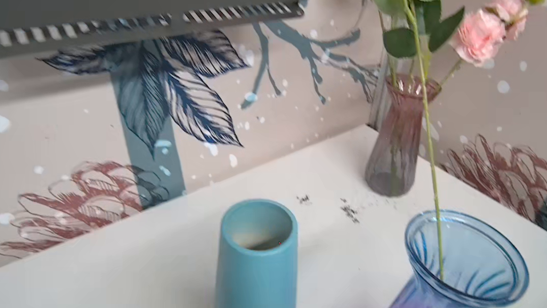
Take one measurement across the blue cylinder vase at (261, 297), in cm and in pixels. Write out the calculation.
Physical size ≈ 7.8 cm
Edge pixels: (215, 296), (295, 299)
Size in pixels = sqrt((295 - 215)^2 + (299 - 296)^2) = 80 px
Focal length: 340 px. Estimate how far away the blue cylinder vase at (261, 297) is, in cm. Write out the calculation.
Distance from the camera = focal length * physical size / size in pixels = 340 * 7.8 / 80 = 33.1 cm
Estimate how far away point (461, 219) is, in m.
0.337
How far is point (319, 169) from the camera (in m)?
0.774
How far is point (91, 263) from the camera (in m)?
0.540
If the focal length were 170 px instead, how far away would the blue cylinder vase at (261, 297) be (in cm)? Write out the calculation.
Distance from the camera = focal length * physical size / size in pixels = 170 * 7.8 / 80 = 16.6 cm
